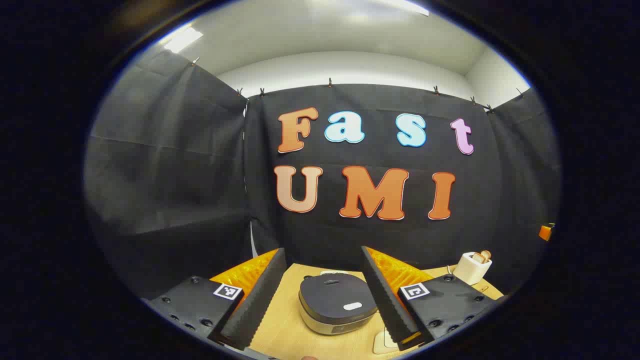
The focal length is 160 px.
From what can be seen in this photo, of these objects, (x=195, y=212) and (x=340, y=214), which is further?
(x=340, y=214)

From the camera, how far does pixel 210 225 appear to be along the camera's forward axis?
0.68 m

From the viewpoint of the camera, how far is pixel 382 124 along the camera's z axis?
0.83 meters

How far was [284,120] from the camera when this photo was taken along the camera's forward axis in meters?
0.99

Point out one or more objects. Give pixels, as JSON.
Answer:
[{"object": "pale button", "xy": [352, 306]}, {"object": "toaster", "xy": [472, 268]}, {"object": "wooden table", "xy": [285, 330]}]

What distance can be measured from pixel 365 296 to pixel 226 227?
0.83m

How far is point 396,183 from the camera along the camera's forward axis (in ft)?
2.58

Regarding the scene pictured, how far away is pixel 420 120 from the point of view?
76.4 centimetres

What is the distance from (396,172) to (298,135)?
2.083 ft

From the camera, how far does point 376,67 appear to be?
89.7 centimetres

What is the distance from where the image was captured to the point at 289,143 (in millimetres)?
970

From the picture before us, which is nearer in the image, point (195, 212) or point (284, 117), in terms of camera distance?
point (195, 212)

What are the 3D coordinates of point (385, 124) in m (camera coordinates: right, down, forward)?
(0.385, -0.381, 0.822)

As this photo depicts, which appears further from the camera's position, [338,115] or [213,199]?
[338,115]

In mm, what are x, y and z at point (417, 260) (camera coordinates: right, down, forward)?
(589, 544, 722)

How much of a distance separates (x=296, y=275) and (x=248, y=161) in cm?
89.6

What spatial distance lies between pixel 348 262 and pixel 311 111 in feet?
3.61

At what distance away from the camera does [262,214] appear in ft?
3.46
